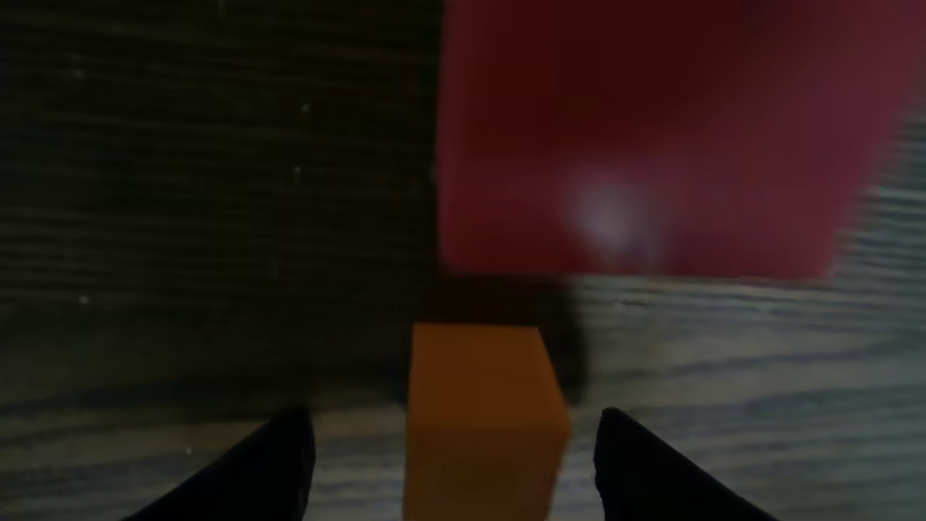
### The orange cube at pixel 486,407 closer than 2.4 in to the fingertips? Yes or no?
Yes

